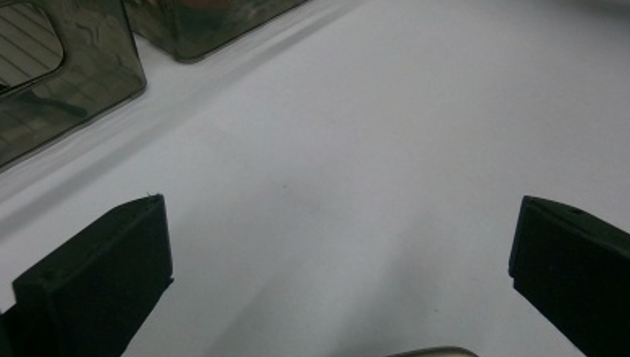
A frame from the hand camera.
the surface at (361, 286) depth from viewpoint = 138 mm
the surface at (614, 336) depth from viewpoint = 63 mm
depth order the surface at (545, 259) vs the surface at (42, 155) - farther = the surface at (42, 155)
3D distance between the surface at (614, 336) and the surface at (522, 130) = 173 mm
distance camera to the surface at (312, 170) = 172 mm
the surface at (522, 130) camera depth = 211 mm
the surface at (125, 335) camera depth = 71 mm
